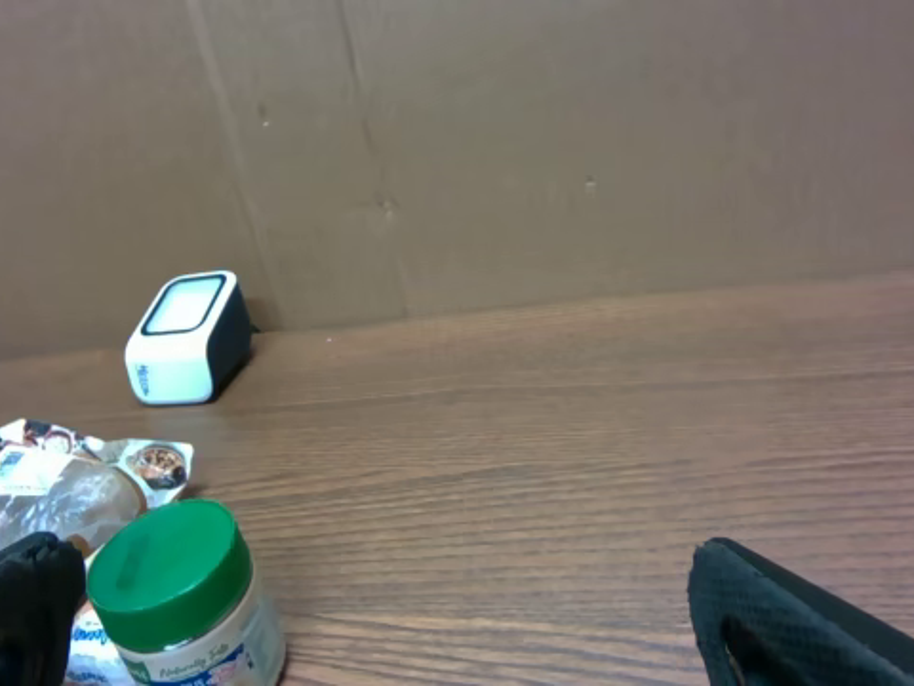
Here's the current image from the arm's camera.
axial distance tip to the packet at (65, 483): 25.2 centimeters
the white barcode label at (27, 467) distance along gripper axis: 26.4 centimeters
side offset the white barcode label at (27, 467): 24.9 centimeters to the left
the packet at (65, 483) lateral displacement: 21.7 centimeters to the left
